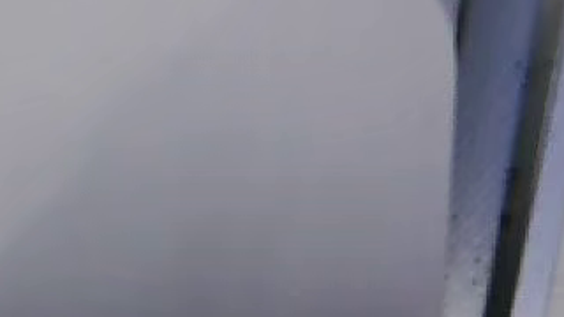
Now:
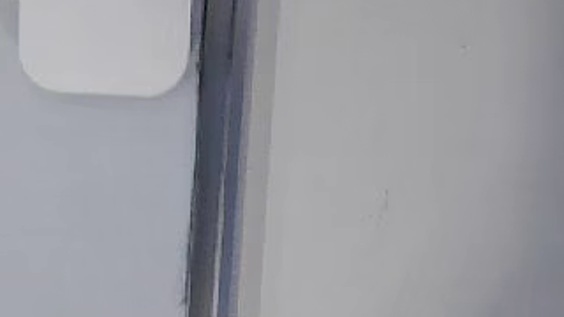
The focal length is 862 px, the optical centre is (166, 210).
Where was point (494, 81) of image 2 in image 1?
out of view
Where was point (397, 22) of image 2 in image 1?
out of view
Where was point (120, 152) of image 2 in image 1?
out of view
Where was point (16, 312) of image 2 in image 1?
out of view
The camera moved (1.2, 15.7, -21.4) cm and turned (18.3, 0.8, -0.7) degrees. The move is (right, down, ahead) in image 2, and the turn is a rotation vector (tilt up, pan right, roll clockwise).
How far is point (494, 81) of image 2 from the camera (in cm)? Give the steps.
Same point in image 1: out of view, so can't triangulate
Depth by eye ≈ 34.0 cm
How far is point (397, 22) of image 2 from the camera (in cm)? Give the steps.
Same point in image 1: out of view, so can't triangulate
Depth by eye ≈ 34.1 cm
